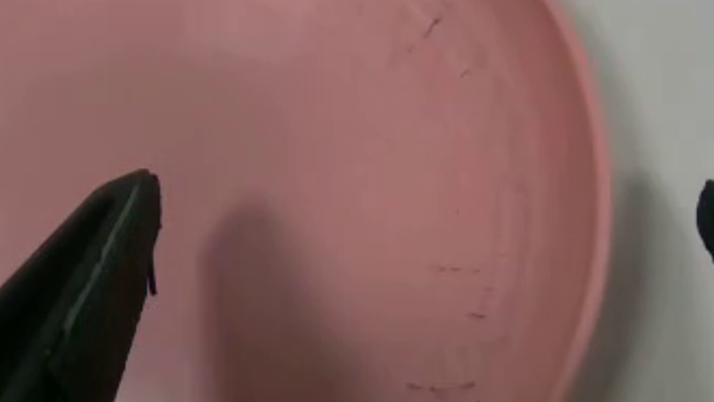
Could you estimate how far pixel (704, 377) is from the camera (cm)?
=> Around 15.2 centimeters.
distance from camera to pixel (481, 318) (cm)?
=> Around 15.0 centimeters.
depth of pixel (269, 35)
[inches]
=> Around 7.1 inches.
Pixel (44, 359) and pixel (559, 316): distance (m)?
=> Around 0.095 meters.
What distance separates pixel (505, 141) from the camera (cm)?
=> Around 15.9 centimeters.
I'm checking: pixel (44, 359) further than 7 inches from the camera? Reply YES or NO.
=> NO.
